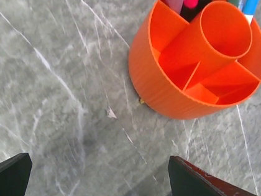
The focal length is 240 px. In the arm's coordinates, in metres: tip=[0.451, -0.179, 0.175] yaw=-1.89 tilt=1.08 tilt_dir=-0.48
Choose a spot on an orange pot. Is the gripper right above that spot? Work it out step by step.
Orange pot: at (159, 92)
Where the gripper would land: (67, 167)
Offset right in the picture ≈ 0.090 m
Offset up in the picture ≈ 0.082 m
Picture right, in the arm's axes = (cos(yaw), sin(yaw)) = (cos(-1.89), sin(-1.89)) = (-0.314, -0.949)
Picture up, in the arm's axes = (-sin(yaw), cos(yaw)) = (0.949, -0.314)
Move = offset right × picture right + offset up × picture up = 0.090 × (-0.314, -0.949) + 0.082 × (0.949, -0.314) = (0.050, -0.111) m
Target = tip + move = (0.451, -0.179) + (0.050, -0.111) = (0.501, -0.290) m
Length of the move = √(0.050² + (-0.111)²) = 0.122 m
Lined up (within 0.02 m)? 0.122 ≥ 0.02, so no
